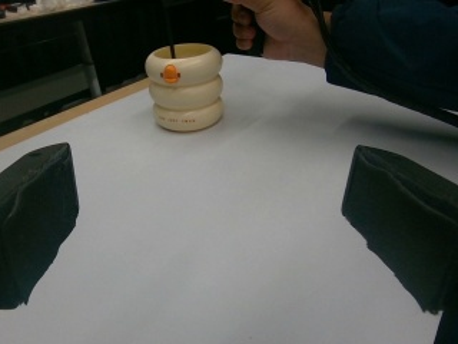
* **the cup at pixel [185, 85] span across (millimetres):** 99
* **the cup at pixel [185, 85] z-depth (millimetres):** 396
